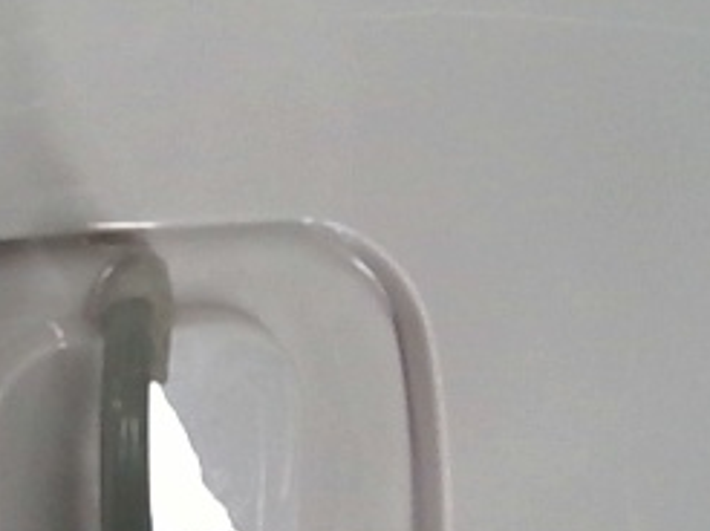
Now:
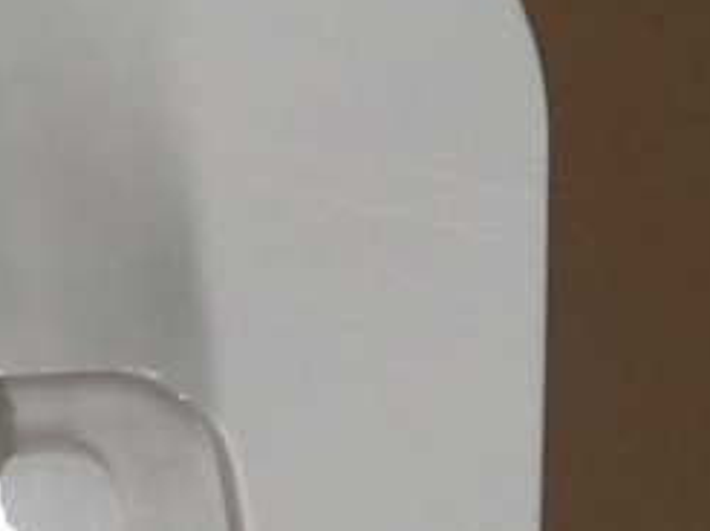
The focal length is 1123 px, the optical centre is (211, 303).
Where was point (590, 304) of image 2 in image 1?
hidden
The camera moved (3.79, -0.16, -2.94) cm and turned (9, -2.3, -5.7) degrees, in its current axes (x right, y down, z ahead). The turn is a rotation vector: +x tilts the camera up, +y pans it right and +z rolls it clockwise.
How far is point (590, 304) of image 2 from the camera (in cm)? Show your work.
Same point in image 1: hidden, so can't triangulate
Depth by eye ≈ 41.2 cm
